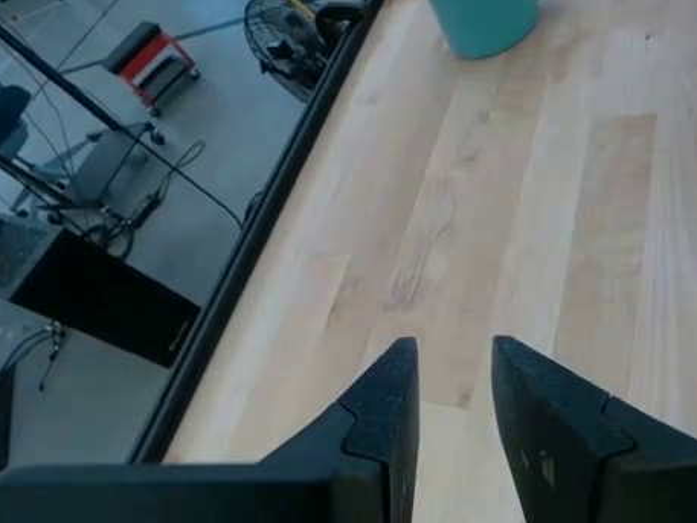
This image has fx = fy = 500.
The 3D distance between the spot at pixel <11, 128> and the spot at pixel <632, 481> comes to 3.66 m.
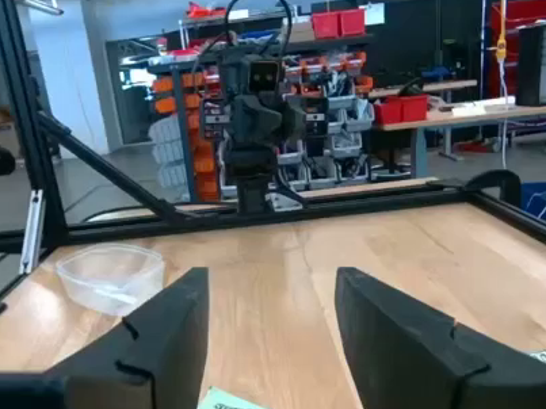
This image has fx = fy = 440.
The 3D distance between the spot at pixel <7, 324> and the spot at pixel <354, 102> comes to 2.00 m.
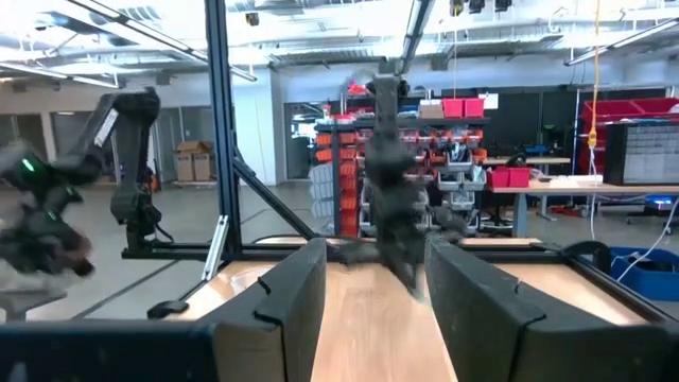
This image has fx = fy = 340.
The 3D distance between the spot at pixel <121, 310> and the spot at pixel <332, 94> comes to 3.77 m.
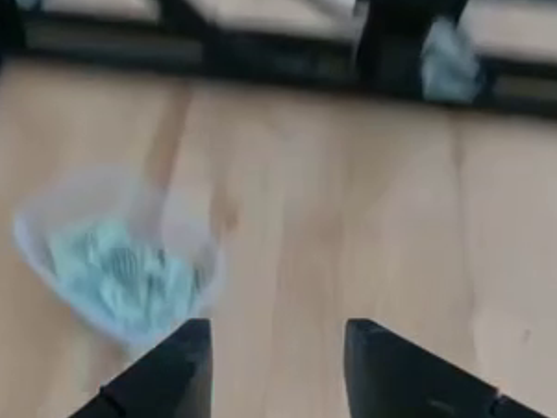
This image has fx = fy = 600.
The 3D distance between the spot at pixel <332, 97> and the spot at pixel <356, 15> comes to 0.11 m.
